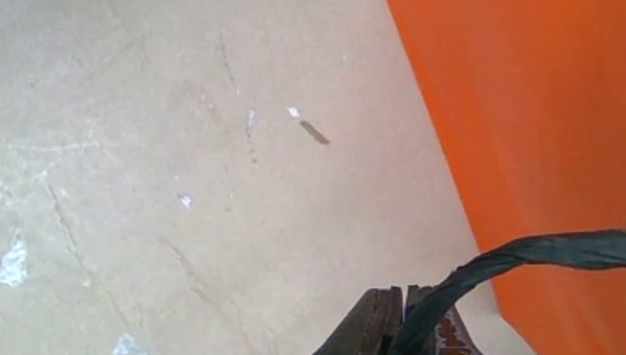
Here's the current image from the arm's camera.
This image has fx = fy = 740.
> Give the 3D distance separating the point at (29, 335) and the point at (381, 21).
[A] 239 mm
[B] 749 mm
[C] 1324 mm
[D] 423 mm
[A] 239 mm
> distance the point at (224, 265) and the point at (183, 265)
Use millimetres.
21 mm.
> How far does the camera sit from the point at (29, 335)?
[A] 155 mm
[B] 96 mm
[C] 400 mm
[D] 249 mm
[C] 400 mm
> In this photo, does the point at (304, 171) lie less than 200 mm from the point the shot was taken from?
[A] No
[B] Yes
[A] No
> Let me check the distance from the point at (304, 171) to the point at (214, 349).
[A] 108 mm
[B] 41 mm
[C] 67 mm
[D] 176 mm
[A] 108 mm
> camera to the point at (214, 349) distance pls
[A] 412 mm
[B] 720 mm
[A] 412 mm
